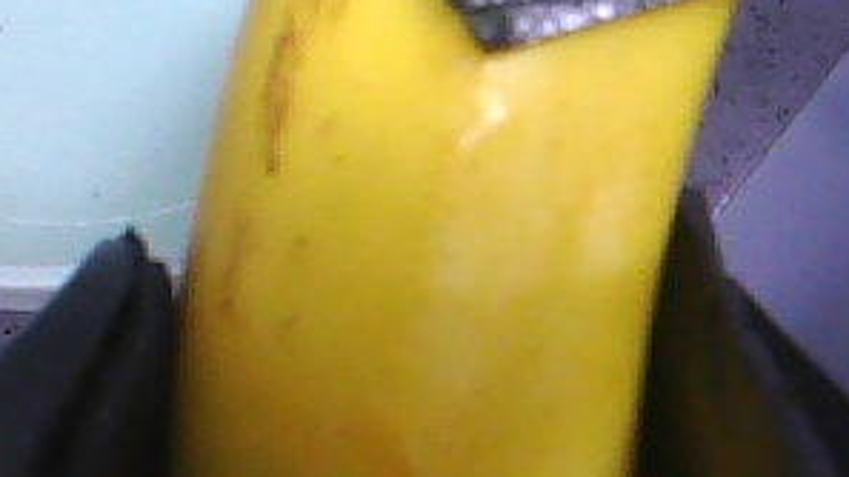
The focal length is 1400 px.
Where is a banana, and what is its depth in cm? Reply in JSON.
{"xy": [433, 232], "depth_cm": 9.9}
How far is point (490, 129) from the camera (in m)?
0.099
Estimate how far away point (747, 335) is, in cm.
10.0
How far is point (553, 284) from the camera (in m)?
0.101
